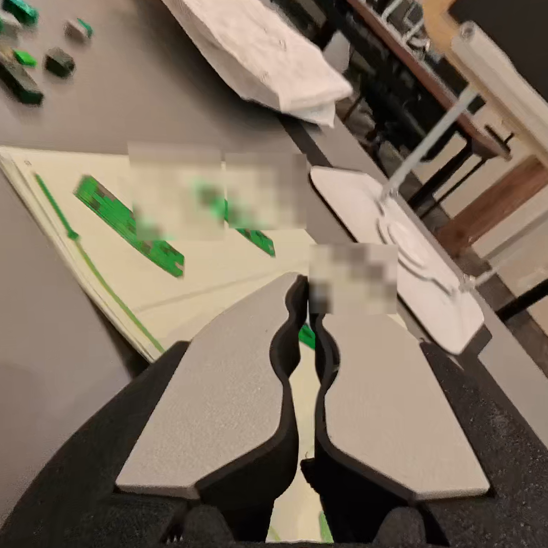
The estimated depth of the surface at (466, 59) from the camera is 0.324 metres.
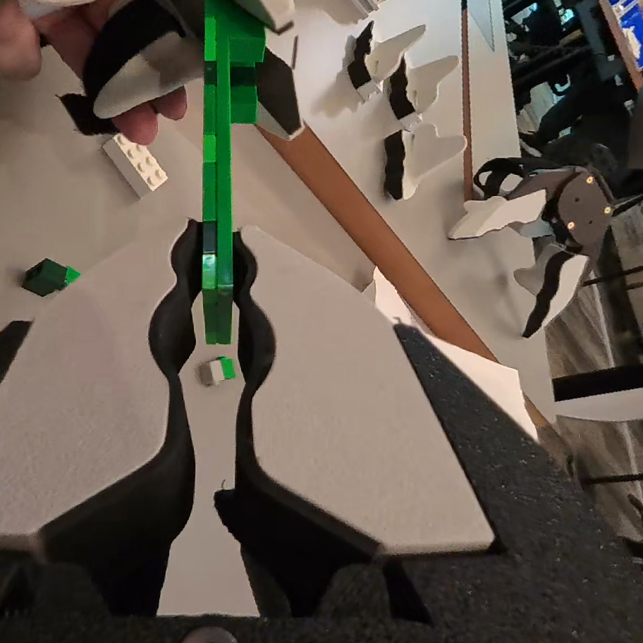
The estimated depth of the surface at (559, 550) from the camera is 0.071 metres.
